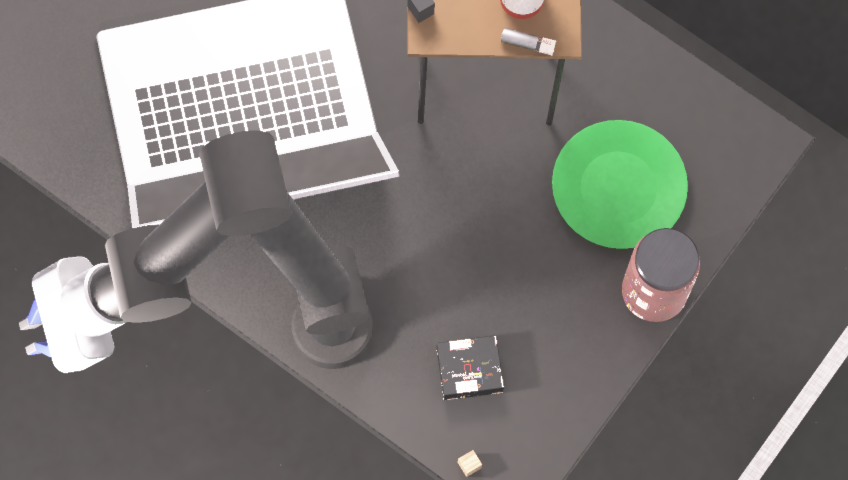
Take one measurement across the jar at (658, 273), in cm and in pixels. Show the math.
Real span ≈ 8.4 cm
Edge pixels: (629, 262), (692, 287)
Apparent span = √((692 - 629)² + (287 - 262)²) = 68 px
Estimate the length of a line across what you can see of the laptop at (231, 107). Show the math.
Real span ≈ 33.1 cm
Edge pixels: (116, 129), (364, 82)
Apparent span = √((364 - 116)² + (129 - 82)²) = 252 px
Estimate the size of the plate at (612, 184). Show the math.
Real span ≈ 17.3 cm
Edge pixels: (561, 212), (676, 152)
Apparent span = √((676 - 561)² + (212 - 152)²) = 130 px
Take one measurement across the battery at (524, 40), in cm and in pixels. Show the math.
Real span ≈ 6.6 cm
Edge pixels: (501, 34), (554, 48)
Apparent span = √((554 - 501)² + (48 - 34)²) = 55 px
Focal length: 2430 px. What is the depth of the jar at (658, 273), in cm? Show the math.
Depth = focal length · real span / apparent span = 2430 · 8.4 / 68 = 300.2 cm
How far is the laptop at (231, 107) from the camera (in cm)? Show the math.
Depth = focal length · real span / apparent span = 2430 · 33.1 / 252 = 319.2 cm
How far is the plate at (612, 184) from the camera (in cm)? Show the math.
Depth = focal length · real span / apparent span = 2430 · 17.3 / 130 = 323.4 cm
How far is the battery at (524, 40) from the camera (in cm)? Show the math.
Depth = focal length · real span / apparent span = 2430 · 6.6 / 55 = 291.6 cm
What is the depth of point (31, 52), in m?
3.22
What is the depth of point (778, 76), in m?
3.96
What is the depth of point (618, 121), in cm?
318.3
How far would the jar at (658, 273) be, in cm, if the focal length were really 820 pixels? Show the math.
Depth = focal length · real span / apparent span = 820 · 8.4 / 68 = 101.3 cm
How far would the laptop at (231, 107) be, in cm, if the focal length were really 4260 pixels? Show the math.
Depth = focal length · real span / apparent span = 4260 · 33.1 / 252 = 559.5 cm
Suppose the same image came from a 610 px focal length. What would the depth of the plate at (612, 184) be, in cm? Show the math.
Depth = focal length · real span / apparent span = 610 · 17.3 / 130 = 81.2 cm
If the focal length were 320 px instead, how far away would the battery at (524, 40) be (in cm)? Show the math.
Depth = focal length · real span / apparent span = 320 · 6.6 / 55 = 38.4 cm
